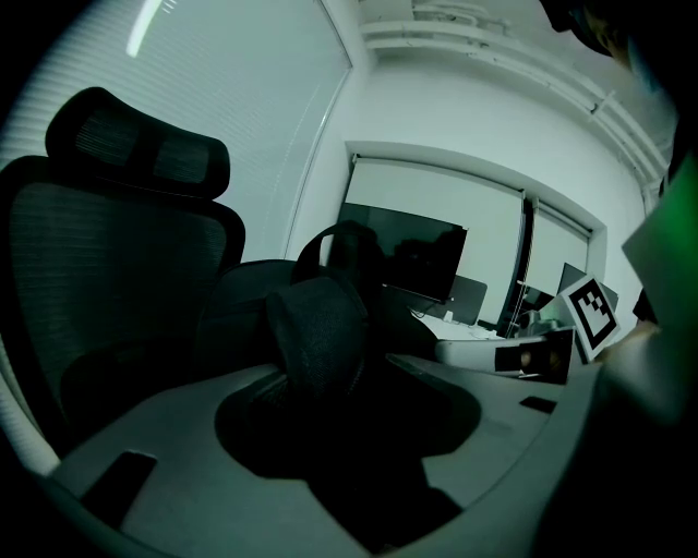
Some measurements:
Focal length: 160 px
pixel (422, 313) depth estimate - 883 mm.
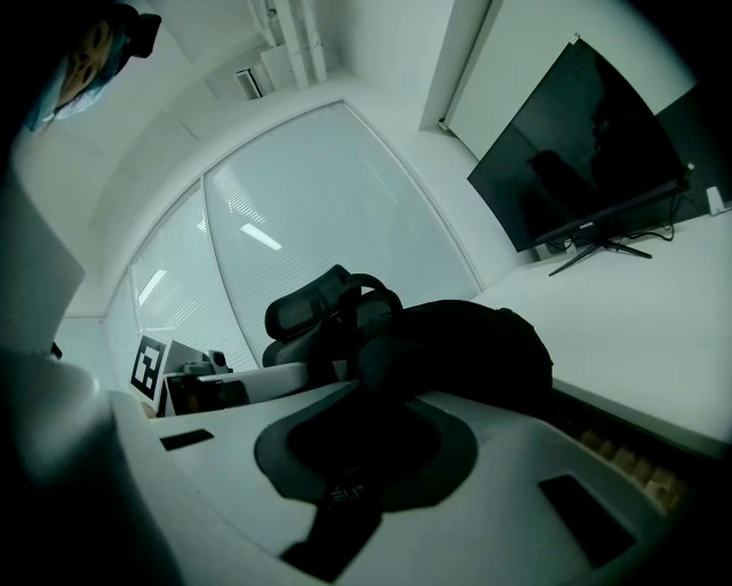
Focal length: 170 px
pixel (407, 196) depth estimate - 848 mm.
